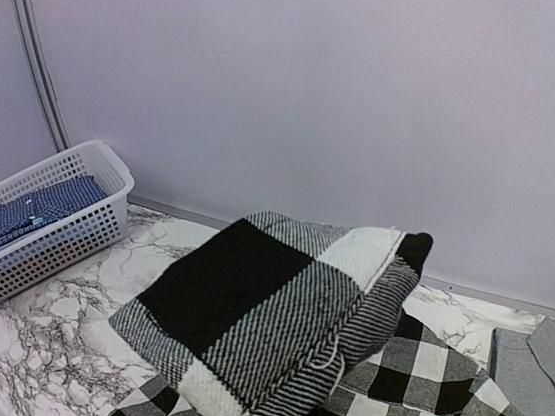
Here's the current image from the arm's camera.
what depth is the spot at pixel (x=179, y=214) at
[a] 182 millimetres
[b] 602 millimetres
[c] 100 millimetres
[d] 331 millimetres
b
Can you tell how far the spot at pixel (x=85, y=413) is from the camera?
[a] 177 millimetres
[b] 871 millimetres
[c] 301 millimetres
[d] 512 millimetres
c
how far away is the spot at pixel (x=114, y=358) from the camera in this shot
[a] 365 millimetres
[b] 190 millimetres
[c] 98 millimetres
a
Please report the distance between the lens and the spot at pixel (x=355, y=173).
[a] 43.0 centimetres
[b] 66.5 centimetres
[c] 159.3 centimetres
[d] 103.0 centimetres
a
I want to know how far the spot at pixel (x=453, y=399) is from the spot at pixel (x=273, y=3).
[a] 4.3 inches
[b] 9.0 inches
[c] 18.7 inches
c
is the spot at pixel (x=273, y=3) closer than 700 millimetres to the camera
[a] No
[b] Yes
b
